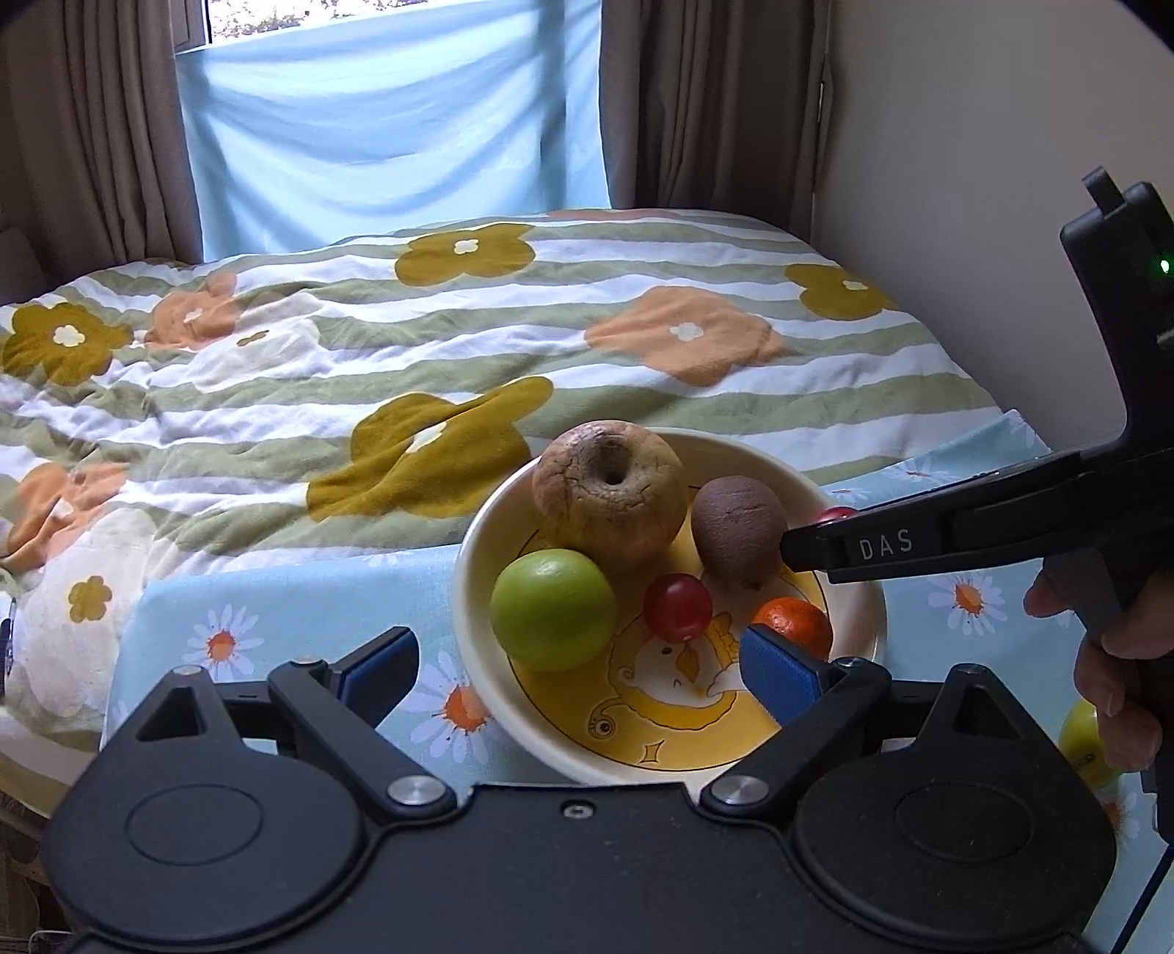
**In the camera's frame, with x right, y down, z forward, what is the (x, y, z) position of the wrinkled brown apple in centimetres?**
1.4, -1.0, 24.1

